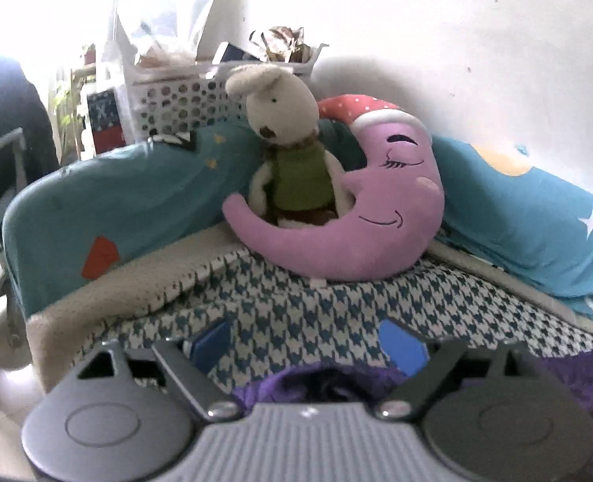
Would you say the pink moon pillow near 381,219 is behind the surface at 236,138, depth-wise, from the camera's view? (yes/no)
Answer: no
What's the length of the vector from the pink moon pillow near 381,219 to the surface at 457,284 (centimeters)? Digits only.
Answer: 14.3
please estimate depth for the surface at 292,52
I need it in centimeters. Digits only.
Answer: 51.1
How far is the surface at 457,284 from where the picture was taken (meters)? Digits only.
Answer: 0.349
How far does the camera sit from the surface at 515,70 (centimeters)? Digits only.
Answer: 34.3
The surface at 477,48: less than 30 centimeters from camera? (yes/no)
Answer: no
